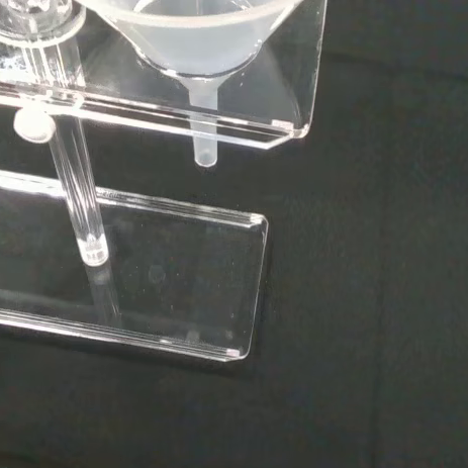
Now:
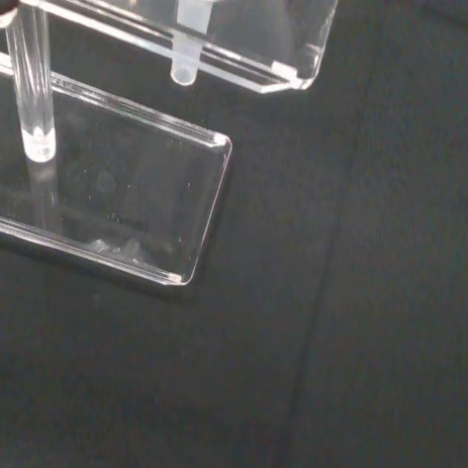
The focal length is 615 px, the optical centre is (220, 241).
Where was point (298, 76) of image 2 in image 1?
[295, 127]
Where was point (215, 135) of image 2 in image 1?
[251, 216]
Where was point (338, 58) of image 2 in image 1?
[354, 129]
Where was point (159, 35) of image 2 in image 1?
[176, 118]
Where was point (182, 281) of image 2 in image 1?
[240, 355]
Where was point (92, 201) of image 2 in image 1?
[147, 293]
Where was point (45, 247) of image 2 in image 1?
[110, 342]
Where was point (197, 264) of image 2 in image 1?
[252, 336]
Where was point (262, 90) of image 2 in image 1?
[267, 146]
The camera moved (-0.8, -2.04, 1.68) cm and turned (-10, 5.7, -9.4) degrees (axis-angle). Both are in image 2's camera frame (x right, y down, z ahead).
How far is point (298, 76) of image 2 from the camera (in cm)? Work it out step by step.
In image 1: (295, 127)
Lens distortion: small
With the camera's turn undone = (295, 127) rotated by (10, -5.7, 9.4) degrees = (263, 23)
Parallax in y = 23 - 76 = -53 px
Pixels from centre = 23 - 241 = -218 px
Depth = (focal length * move down - pixels from centre * move ahead) / parallax = (615 * (-2.04) - (-218) * 1.68) / (-53) = (-1254.6 - (-366.24)) / (-53) = -888.36 / (-53) = 16.8 cm
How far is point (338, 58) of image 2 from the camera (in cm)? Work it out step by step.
In image 1: (354, 129)
Lens distortion: small
With the camera's turn undone = (354, 129) rotated by (10, -5.7, 9.4) degrees = (322, 36)
Parallax in y = 36 - 58 = -22 px
Pixels from centre = 36 - 241 = -205 px
Depth = (focal length * move down - pixels from centre * move ahead) / parallax = (615 * (-2.04) - (-205) * 1.68) / (-22) = (-1254.6 - (-344.4)) / (-22) = -910.2 / (-22) = 41.4 cm
